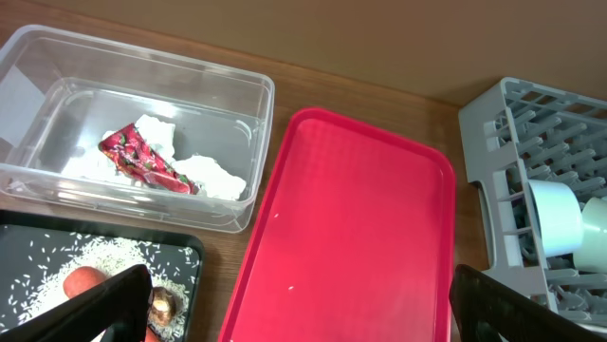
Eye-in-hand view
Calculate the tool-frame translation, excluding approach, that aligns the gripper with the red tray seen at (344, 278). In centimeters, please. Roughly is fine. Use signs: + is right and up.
[6, -25]
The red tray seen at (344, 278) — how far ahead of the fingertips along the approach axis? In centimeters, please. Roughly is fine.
25
